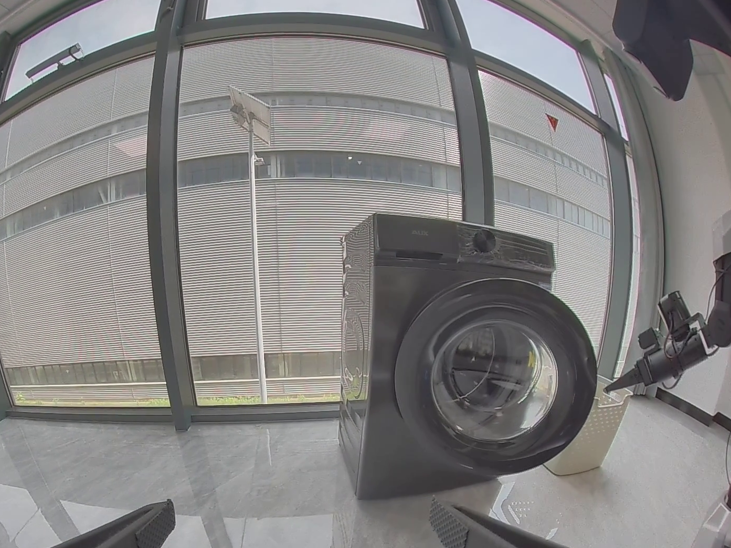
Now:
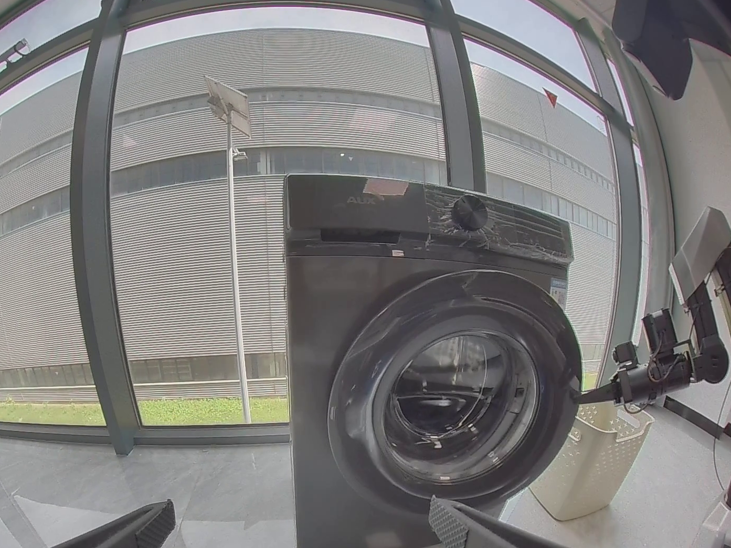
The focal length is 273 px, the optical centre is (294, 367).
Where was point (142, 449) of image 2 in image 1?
[200, 425]
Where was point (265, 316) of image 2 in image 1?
[313, 310]
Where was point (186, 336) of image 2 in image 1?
[244, 326]
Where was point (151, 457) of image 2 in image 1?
[210, 431]
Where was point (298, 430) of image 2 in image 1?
[372, 382]
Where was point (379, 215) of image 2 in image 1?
[428, 243]
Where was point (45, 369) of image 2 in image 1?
[103, 355]
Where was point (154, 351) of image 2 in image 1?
[214, 338]
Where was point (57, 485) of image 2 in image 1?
[123, 457]
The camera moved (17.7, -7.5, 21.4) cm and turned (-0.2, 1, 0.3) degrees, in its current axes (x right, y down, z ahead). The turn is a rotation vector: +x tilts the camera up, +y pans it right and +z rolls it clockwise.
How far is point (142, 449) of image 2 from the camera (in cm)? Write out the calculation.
In image 1: (200, 425)
Lens distortion: too large to triangulate
Depth by eye: about 110.6 cm
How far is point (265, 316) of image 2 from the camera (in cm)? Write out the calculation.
In image 1: (313, 310)
Lens distortion: small
Corrected for the turn = (313, 310) rotated by (0.2, -1, -0.3) degrees = (308, 309)
Shift in x = 308 - 265 = 43 px
Pixels from centre = 308 - 294 = 14 px
Depth = (focal length * move right - pixels from centre * move ahead) / shift = (273 * 17.7 - 14 * 21.4) / 43 = (4832.1 - 299.6) / 43 = 4532.5 / 43 = 105.4 cm
